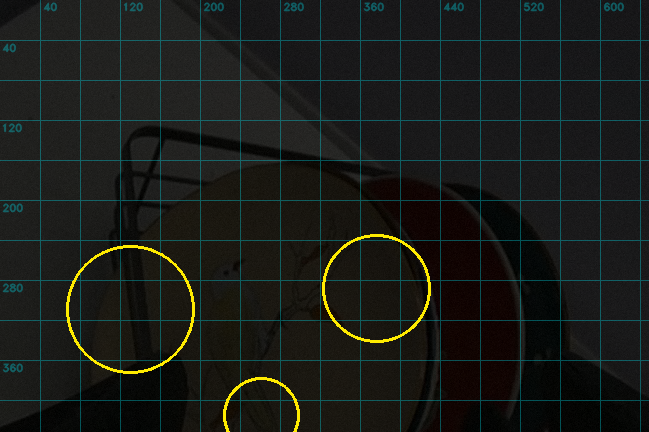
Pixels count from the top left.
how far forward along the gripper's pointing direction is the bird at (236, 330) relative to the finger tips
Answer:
Approx. 13.0 centimeters.
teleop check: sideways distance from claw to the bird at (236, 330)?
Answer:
7.6 centimeters left.
